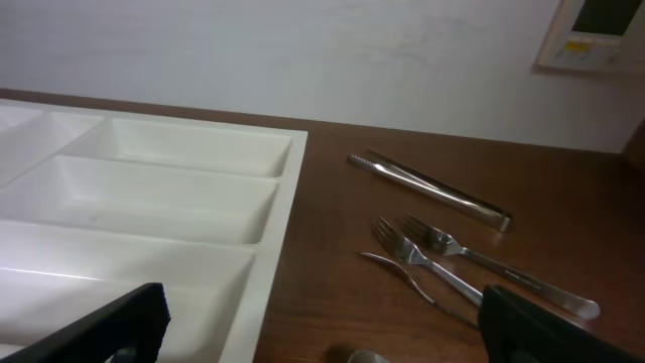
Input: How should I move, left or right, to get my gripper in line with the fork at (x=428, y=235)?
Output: Right, judging by the image.
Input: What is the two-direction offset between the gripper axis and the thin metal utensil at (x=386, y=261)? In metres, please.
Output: Shift 0.065 metres to the right and 0.136 metres down.
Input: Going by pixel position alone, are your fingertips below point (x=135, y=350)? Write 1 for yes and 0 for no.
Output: 0.
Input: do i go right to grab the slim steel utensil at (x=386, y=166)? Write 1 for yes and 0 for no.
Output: 1
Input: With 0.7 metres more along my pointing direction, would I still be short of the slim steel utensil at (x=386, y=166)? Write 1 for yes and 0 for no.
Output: 0
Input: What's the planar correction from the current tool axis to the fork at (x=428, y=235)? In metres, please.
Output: In the tool frame, pointing the fingers straight at the fork at (x=428, y=235) calls for a shift of 0.116 metres to the right and 0.129 metres down.
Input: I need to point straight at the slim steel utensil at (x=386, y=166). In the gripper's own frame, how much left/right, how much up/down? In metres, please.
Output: The alignment correction needed for the slim steel utensil at (x=386, y=166) in the gripper frame is 0.094 metres to the right and 0.107 metres down.
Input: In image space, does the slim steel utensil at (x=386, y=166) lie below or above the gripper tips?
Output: In the image, the slim steel utensil at (x=386, y=166) is above the gripper tips.
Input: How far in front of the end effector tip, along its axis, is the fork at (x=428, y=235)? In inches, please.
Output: Roughly 8.8 inches ahead of the tips.
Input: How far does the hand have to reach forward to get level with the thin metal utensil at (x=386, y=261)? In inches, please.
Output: Roughly 7.5 inches ahead of the tips.
